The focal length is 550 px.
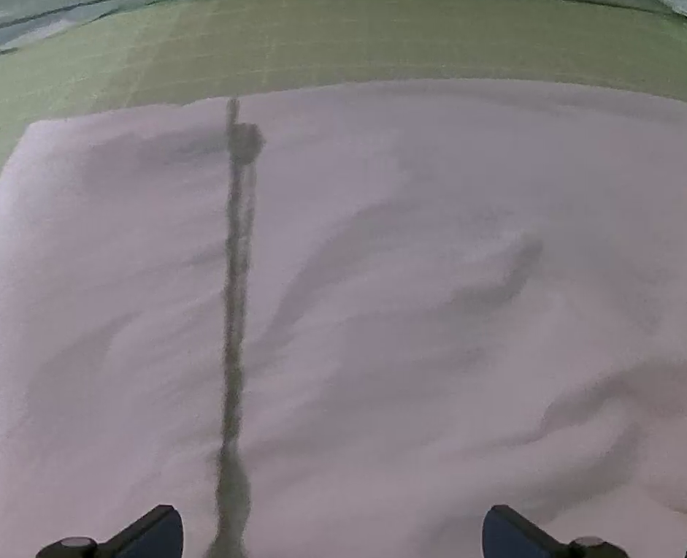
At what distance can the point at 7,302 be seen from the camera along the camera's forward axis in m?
0.264

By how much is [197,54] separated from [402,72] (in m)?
0.175

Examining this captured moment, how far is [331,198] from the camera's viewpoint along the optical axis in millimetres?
295

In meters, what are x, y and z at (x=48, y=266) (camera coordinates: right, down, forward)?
(-0.165, -0.013, 0.276)

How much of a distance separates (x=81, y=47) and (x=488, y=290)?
474 millimetres

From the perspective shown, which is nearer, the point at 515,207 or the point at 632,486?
the point at 632,486

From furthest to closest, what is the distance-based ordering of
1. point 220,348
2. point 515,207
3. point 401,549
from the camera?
point 515,207 → point 220,348 → point 401,549

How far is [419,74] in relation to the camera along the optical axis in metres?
0.390

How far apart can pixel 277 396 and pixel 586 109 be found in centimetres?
30.2

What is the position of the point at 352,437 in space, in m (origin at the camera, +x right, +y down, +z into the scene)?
(0.004, 0.063, 0.213)

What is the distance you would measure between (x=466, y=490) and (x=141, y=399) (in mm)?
144

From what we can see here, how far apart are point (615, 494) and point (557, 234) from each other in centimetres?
14.4

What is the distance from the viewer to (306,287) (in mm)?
260

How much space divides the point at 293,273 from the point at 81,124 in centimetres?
21.5

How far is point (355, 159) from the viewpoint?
1.030ft

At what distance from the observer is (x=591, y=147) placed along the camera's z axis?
1.088ft

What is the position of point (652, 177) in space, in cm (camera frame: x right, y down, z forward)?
(20.2, -7.6, 31.7)

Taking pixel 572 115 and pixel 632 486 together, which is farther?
pixel 572 115

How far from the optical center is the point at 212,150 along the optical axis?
31.6cm

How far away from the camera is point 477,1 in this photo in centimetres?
48.0

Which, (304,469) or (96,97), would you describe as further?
(96,97)

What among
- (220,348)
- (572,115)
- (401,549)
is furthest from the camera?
(572,115)

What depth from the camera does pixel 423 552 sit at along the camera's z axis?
0.181 meters
